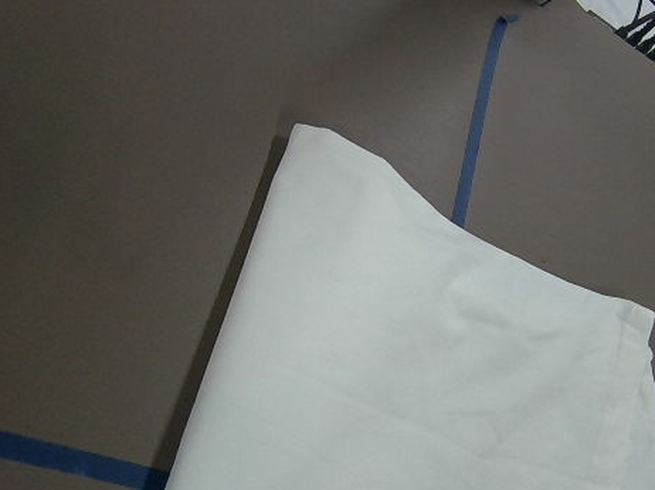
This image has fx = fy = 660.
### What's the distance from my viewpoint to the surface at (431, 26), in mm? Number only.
430

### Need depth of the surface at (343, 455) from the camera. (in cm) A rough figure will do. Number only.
34

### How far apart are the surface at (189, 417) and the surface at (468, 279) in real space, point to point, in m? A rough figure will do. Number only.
0.19

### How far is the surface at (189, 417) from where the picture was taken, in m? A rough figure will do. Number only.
0.31

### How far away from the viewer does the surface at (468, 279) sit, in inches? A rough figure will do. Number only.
16

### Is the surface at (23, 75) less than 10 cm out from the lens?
no

